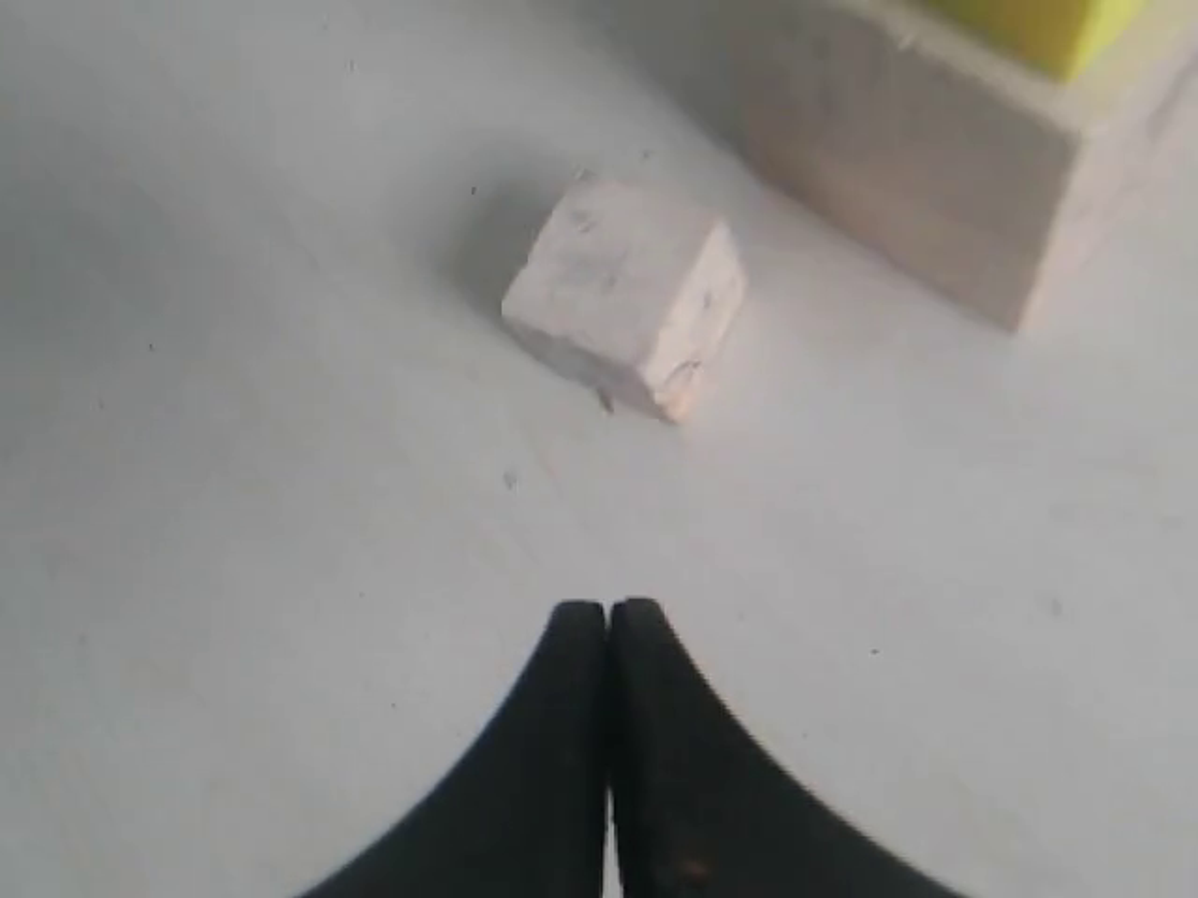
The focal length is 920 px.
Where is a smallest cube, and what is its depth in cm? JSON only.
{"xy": [626, 298], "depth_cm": 20.5}
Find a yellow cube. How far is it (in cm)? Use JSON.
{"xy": [1058, 36], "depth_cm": 13.3}
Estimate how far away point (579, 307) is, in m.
0.209
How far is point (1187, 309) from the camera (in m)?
0.204
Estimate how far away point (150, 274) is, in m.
0.304
